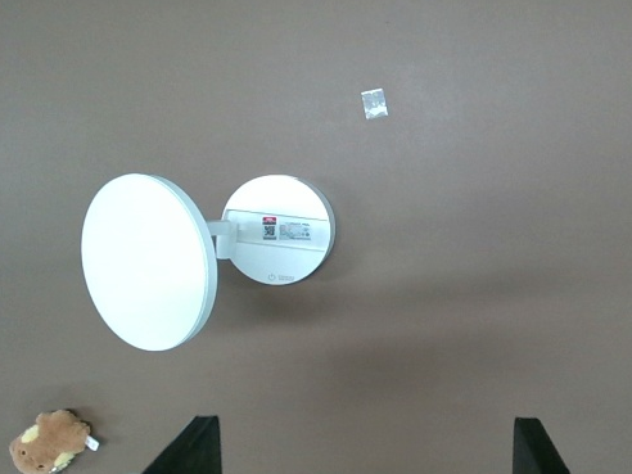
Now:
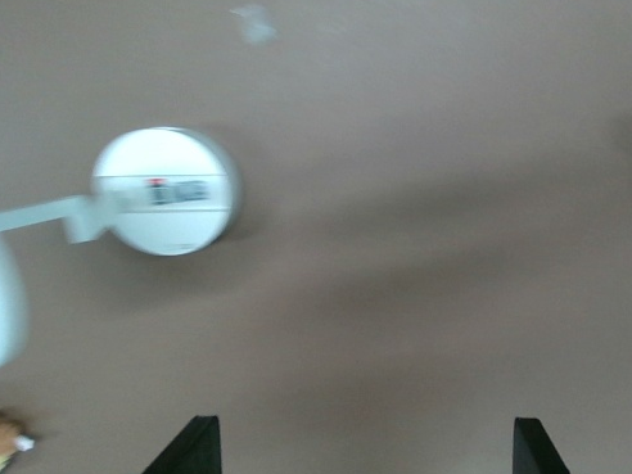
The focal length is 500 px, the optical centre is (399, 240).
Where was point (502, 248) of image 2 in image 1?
[556, 317]
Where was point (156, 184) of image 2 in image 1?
[269, 221]
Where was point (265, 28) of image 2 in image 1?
[381, 107]
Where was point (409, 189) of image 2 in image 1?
[481, 254]
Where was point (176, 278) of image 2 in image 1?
[263, 306]
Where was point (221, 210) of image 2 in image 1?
[318, 250]
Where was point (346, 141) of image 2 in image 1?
[433, 207]
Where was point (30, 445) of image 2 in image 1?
[95, 446]
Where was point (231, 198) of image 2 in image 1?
[328, 242]
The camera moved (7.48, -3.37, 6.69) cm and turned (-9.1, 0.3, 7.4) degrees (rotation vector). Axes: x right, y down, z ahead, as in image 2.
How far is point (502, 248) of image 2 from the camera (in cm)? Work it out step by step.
Same point in image 1: (556, 317)
Lens distortion: small
Without the rotation = (556, 317) rotated by (9.1, -0.3, -7.4) degrees = (555, 217)
Parallax in x = 555 - 502 = 53 px
Pixels from centre = 555 - 399 = 156 px
Depth = (focal length · move right - pixels from centre · move ahead) / parallax = (500 · 7.48 - 156 · 6.69) / 53 = (3740 - 1043.64) / 53 = 2696.36 / 53 = 50.9 cm
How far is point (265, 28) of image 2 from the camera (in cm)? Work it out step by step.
Same point in image 1: (381, 107)
Lens distortion: small
Without the rotation = (381, 107) rotated by (9.1, -0.3, -7.4) degrees = (354, 22)
Parallax in x = 354 - 265 = 89 px
Pixels from centre = 354 - 399 = -45 px
Depth = (focal length · move right - pixels from centre · move ahead) / parallax = (500 · 7.48 - (-45) · 6.69) / 89 = (3740 - (-301.05)) / 89 = 4041.05 / 89 = 45.4 cm
